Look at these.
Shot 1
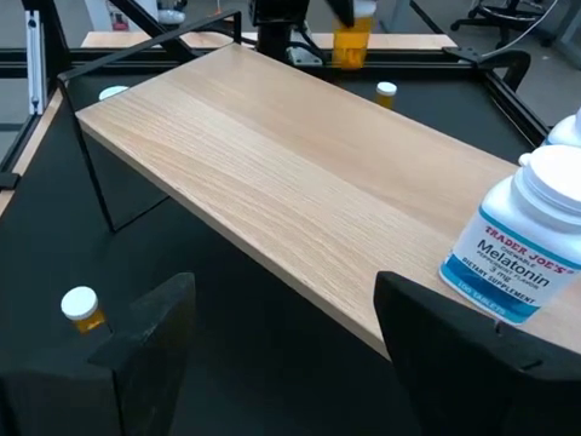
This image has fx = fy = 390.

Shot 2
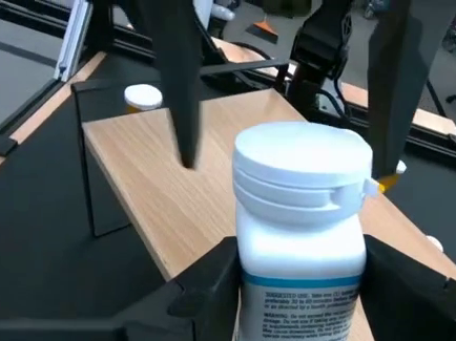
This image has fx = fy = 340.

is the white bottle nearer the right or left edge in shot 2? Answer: Right.
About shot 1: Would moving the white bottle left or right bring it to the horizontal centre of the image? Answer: Left.
